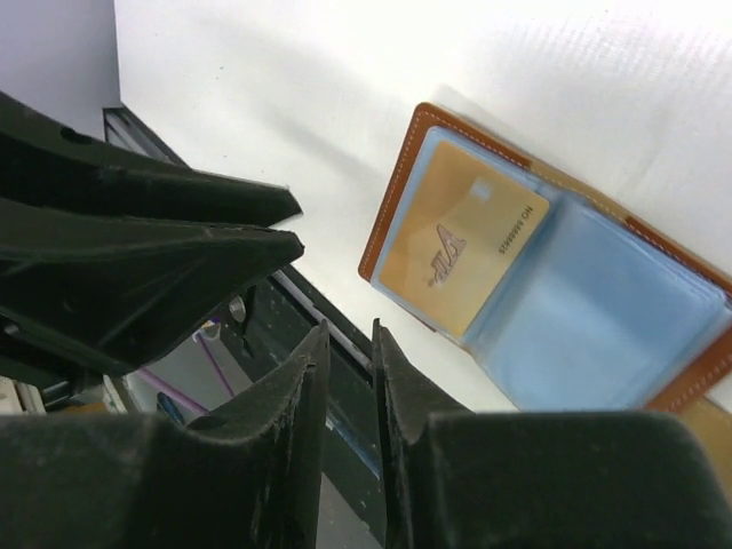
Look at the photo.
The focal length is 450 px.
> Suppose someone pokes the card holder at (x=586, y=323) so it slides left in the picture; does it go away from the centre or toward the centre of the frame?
toward the centre
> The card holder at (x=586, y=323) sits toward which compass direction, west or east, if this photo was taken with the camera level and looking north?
east
